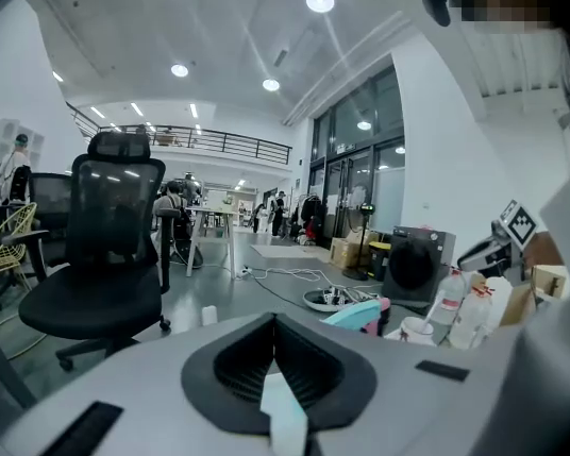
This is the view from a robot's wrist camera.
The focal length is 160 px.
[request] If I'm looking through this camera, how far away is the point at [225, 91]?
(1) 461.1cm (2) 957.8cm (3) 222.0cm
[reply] 1
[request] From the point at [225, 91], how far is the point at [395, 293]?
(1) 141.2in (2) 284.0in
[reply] 2
